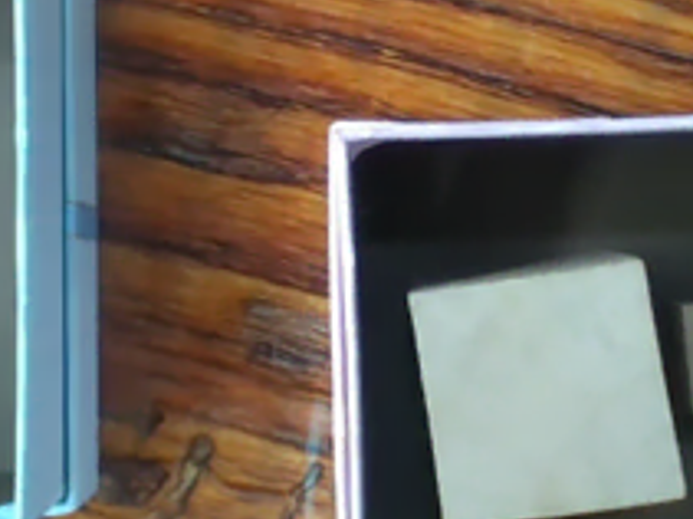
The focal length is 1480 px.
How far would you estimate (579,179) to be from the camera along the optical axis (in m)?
0.402

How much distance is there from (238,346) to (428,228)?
0.064m

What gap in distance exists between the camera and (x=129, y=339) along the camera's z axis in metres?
0.420

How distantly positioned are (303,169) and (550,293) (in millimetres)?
96

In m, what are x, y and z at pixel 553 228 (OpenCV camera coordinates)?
(0.057, -0.008, 0.403)

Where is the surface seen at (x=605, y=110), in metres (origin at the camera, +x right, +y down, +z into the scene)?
(0.073, -0.042, 0.411)

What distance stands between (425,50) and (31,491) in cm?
15.7

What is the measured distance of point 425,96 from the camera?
0.413 metres

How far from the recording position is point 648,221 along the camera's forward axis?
1.318 feet

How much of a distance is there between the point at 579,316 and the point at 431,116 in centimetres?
9.0

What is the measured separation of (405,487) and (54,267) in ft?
0.369

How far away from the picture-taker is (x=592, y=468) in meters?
0.350

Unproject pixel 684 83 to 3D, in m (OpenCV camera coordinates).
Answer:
(0.095, -0.049, 0.410)

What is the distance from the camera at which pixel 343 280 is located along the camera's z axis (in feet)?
1.162

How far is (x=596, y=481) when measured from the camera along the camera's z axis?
13.78 inches

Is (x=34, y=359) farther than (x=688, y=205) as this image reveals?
No

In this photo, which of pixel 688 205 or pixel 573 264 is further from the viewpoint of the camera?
pixel 688 205

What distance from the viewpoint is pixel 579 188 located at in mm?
402

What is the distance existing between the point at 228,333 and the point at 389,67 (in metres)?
0.087

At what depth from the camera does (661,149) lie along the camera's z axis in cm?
40.1
